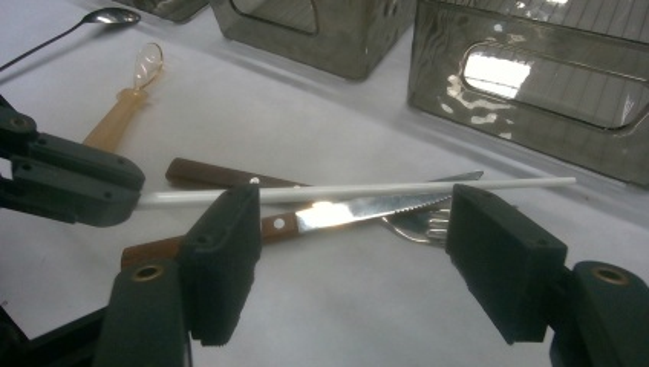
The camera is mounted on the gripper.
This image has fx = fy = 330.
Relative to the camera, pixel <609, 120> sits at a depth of 16 cm.
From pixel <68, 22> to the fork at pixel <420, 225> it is 41 cm.
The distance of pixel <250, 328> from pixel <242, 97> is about 17 cm.
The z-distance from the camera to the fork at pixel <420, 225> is 18 cm.
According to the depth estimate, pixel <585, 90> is 16 cm from the camera.
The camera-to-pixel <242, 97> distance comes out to 26 cm.
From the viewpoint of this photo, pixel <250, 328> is 16 cm away.
